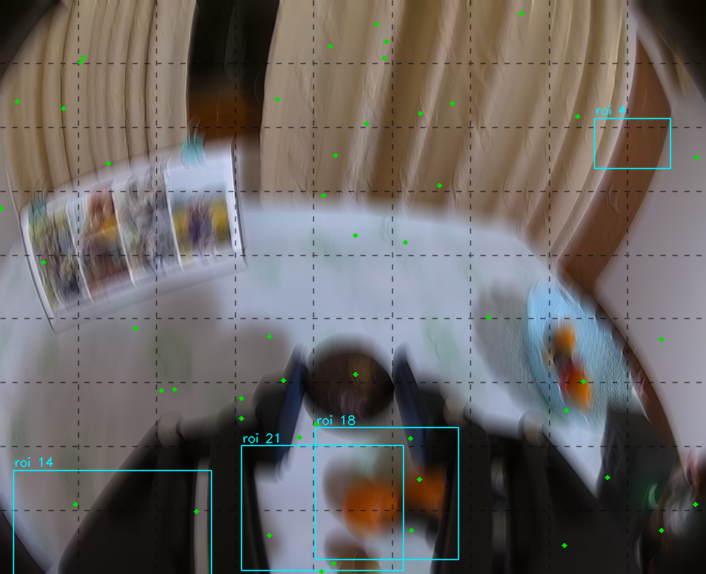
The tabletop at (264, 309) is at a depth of 26.9 cm.
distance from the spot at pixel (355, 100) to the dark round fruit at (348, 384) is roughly 53.1 cm
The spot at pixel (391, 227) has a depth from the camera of 43.0 cm.
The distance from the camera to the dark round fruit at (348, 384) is 10.3 cm.
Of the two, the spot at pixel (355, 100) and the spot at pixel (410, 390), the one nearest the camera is the spot at pixel (410, 390).
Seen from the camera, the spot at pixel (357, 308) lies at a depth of 29.3 cm.
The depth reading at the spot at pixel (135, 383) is 17.6 cm.
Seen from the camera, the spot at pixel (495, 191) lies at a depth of 73.0 cm.
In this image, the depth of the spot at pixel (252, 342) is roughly 23.8 cm.
